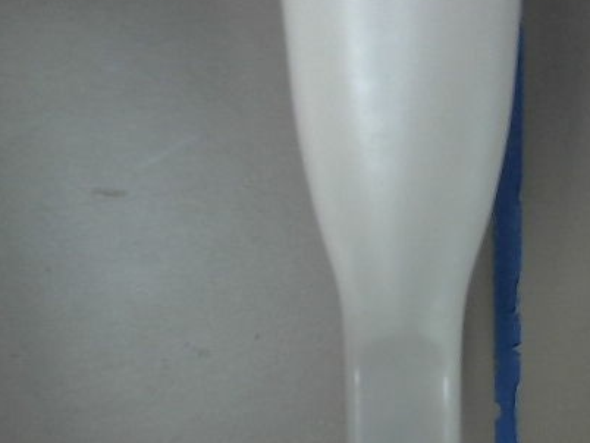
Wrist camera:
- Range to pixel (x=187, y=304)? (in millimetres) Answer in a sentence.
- Relative to the camera, pixel (x=187, y=304) sits at a depth of 233 mm.
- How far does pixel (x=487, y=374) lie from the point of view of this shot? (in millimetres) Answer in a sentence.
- The distance from the camera to pixel (x=487, y=374) is 242 mm.
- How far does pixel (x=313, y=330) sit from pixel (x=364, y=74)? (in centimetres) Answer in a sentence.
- As the crow flies, pixel (x=364, y=74) to pixel (x=313, y=330) is 12.9 cm.
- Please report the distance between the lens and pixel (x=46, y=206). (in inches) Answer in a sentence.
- The estimated depth of pixel (x=46, y=206) from the camera is 8.7 in.
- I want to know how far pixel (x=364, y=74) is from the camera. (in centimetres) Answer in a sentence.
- The distance between the lens and pixel (x=364, y=74) is 12.4 cm.
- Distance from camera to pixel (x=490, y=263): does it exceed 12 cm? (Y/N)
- Y.
